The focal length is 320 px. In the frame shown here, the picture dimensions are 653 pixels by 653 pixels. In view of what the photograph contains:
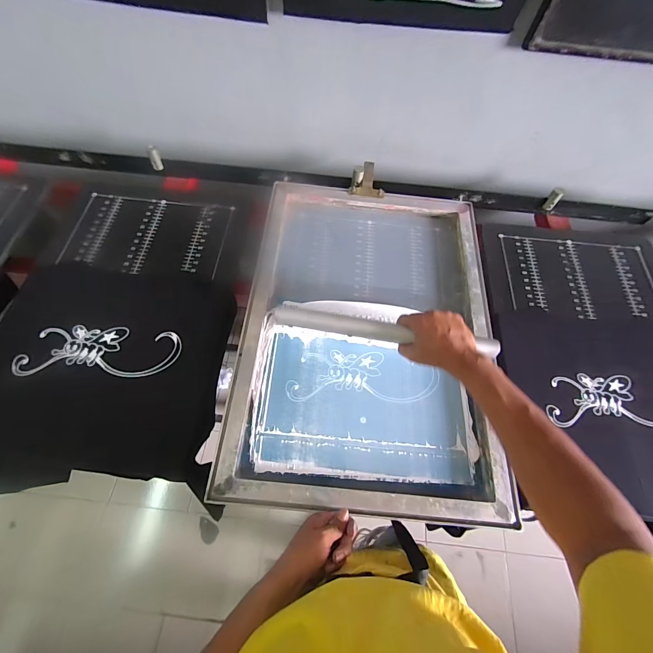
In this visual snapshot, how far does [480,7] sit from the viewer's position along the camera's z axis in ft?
1.72

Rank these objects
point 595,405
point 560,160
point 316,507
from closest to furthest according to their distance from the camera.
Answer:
point 316,507
point 595,405
point 560,160

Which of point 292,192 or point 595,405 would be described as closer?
point 595,405

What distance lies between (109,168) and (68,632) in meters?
1.41

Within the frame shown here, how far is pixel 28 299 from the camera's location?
0.61 meters

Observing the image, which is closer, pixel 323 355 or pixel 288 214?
pixel 323 355

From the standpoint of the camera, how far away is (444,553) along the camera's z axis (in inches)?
45.89

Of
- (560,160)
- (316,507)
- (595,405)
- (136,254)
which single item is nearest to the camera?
(316,507)

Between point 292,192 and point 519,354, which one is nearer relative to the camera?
point 519,354

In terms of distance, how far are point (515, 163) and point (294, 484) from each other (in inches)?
33.10

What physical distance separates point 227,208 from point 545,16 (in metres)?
0.66

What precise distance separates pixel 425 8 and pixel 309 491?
0.81m

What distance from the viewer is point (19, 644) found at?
1.01m

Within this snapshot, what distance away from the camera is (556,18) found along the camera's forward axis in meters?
0.57

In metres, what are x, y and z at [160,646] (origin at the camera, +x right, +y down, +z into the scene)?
(-0.517, 0.994, 0.995)

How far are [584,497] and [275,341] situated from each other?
475 millimetres

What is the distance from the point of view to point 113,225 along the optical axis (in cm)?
69.8

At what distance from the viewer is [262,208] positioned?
2.360ft

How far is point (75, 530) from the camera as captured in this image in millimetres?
1159

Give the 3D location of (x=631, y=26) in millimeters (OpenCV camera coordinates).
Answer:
(515, -507, 539)

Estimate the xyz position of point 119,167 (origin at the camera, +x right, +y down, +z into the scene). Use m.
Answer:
(-0.508, -0.389, 0.784)

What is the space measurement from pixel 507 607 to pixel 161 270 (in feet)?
4.91

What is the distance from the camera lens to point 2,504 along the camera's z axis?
120.6 cm
